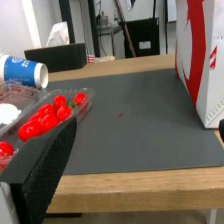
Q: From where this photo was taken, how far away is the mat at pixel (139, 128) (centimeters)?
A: Around 27.2 cm
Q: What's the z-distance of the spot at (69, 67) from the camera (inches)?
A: Around 30.0 in
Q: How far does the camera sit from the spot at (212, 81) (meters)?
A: Around 0.209 m
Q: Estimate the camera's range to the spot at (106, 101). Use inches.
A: Around 15.5 in
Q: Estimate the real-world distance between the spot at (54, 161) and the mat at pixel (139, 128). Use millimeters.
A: Around 192 mm
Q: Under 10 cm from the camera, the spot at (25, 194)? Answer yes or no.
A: Yes
